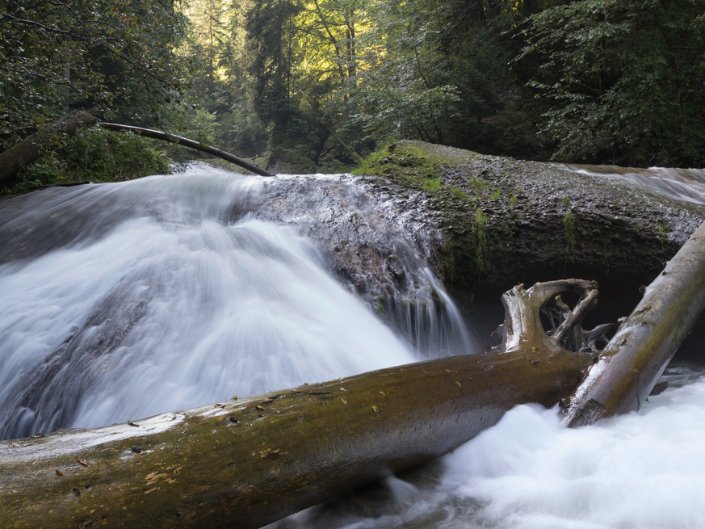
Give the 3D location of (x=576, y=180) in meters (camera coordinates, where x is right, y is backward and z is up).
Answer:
(2.07, -7.02, 0.80)

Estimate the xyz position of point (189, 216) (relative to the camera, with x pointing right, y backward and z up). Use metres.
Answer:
(-1.73, -7.22, 0.51)

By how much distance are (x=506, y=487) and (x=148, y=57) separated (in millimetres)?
5463

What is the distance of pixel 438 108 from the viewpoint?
16498 millimetres

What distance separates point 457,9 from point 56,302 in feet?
49.0

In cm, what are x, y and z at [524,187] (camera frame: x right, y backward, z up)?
(158, -691, 73)

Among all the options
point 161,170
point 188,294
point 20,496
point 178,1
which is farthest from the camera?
point 161,170

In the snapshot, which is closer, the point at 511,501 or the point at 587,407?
the point at 511,501

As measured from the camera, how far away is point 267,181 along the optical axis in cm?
776

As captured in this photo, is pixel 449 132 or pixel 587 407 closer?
pixel 587 407

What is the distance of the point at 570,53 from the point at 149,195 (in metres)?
9.85

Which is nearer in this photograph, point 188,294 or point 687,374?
point 188,294

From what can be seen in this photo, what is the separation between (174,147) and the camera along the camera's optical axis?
60.6 ft

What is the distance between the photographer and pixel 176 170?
1721cm

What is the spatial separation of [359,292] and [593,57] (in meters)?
10.2

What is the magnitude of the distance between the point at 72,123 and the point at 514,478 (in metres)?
6.65

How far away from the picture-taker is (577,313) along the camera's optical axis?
5027 mm

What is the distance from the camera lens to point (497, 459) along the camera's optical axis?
3.85m

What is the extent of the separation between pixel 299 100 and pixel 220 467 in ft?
92.5

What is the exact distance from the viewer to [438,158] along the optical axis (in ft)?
25.0

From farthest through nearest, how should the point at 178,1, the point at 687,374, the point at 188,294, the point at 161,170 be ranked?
the point at 161,170 → the point at 178,1 → the point at 687,374 → the point at 188,294

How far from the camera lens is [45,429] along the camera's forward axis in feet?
14.2

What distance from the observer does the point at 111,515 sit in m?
2.13
